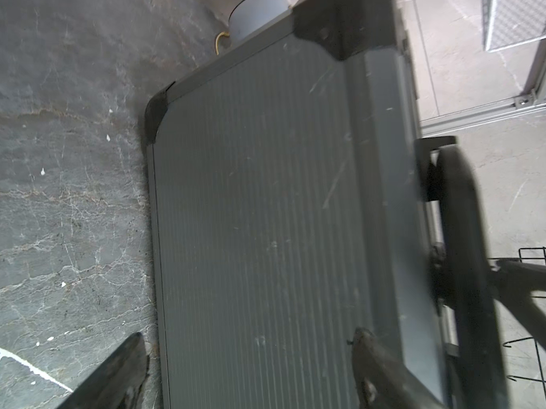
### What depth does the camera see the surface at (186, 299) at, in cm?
21.1 cm.

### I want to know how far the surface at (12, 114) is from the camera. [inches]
6.7 in.

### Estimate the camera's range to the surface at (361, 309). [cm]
13.6 cm.

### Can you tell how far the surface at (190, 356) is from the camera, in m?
0.209 m.

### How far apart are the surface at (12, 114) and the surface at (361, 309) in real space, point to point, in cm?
25.1 cm.

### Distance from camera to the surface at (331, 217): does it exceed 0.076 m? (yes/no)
Yes.

